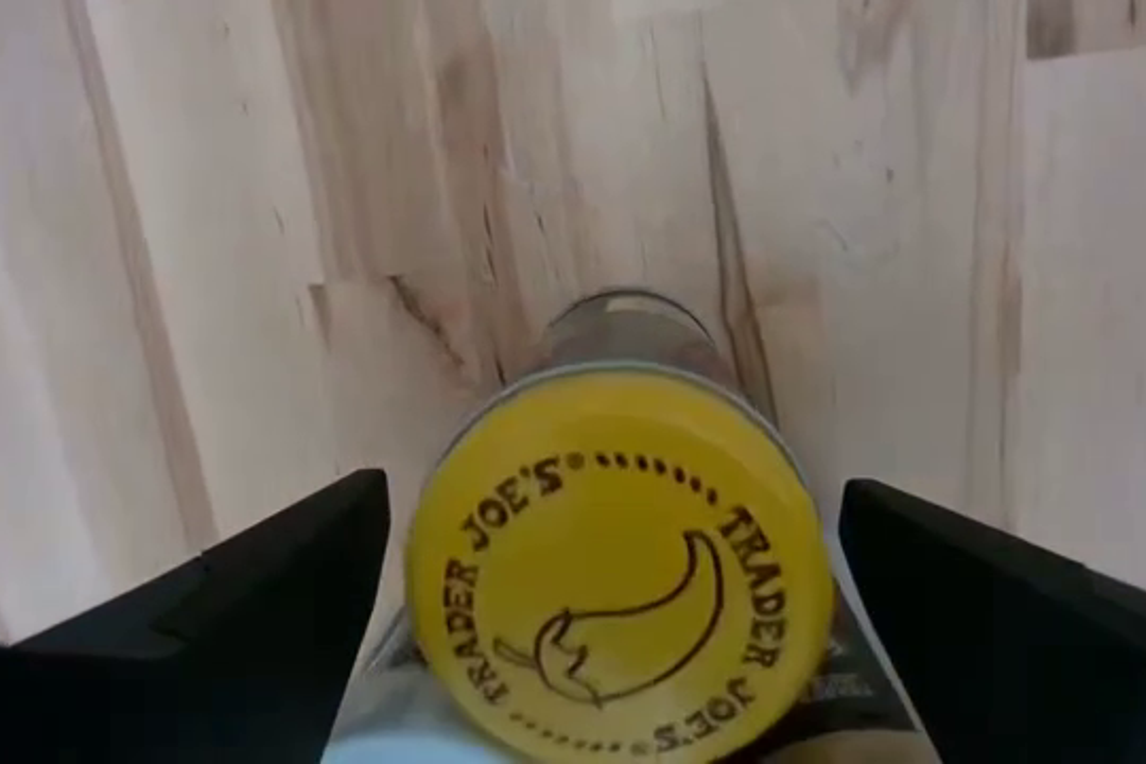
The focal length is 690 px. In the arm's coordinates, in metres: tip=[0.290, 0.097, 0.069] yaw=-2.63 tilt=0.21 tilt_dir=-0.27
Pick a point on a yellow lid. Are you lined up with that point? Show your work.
Yellow lid: pixel (620, 593)
Where the gripper would land: (621, 504)
Gap right in the image ≈ 0.002 m
Gap up in the image ≈ 0.003 m
Image right, in the arm's axes = (cos(yaw), sin(yaw)) = (cos(-2.63), sin(-2.63)) = (-0.872, -0.490)
Image up, in the arm's axes = (-sin(yaw), cos(yaw)) = (0.490, -0.872)
Move = gap right · image right + gap up · image up = 0.002 · (-0.872, -0.490) + 0.003 · (0.490, -0.872) = (0.000, -0.004) m
Goal = tip + move = (0.290, 0.097) + (0.000, -0.004) = (0.290, 0.093) m
Length of the move = √(0.000² + (-0.004)²) = 0.004 m
Lined up (within 0.02 m)? 0.004 < 0.02, so yes
